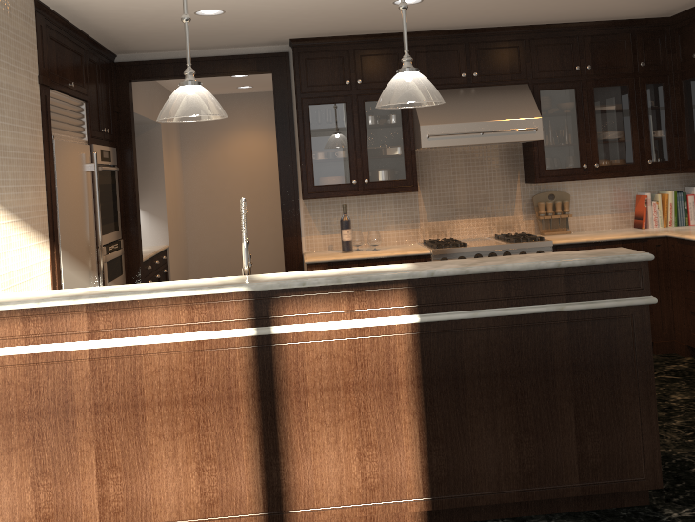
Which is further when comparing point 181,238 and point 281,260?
point 281,260

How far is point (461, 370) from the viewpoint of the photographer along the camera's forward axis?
3.63 meters

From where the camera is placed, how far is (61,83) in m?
4.96

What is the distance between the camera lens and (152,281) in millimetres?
7787

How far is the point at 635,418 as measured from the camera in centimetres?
370

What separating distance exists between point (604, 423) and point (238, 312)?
1.62m

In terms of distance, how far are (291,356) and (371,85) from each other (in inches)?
134

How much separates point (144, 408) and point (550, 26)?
4.54 m

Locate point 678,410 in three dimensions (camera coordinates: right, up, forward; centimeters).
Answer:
(194, -86, 511)

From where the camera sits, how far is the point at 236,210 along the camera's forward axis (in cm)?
1028

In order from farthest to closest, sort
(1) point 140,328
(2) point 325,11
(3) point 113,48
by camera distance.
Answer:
(3) point 113,48, (2) point 325,11, (1) point 140,328

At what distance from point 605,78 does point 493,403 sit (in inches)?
151

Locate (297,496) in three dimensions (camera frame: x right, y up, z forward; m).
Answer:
(-0.21, -0.97, 3.63)

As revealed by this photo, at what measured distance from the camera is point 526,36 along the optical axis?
21.3 ft

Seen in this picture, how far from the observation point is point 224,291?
3.50 metres

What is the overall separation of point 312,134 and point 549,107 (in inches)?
74.4

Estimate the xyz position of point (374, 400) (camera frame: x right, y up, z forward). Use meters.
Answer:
(0.11, -0.58, 3.61)

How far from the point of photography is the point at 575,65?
6546 millimetres

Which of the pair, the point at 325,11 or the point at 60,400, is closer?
the point at 60,400

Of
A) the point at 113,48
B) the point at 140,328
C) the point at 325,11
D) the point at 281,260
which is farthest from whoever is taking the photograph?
the point at 281,260

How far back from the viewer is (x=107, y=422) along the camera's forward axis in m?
3.54

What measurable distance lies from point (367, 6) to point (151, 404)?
9.75 feet

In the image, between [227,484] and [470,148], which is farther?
[470,148]
